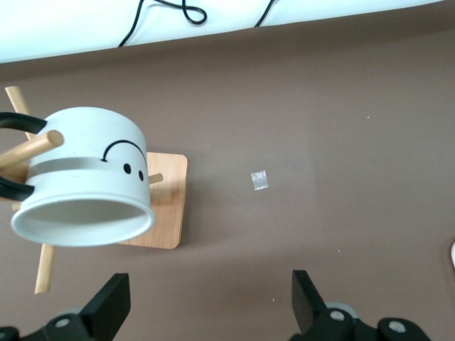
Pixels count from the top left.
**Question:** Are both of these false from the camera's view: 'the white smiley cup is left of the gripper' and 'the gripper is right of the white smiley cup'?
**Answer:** No

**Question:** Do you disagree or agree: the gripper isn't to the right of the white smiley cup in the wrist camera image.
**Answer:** Disagree

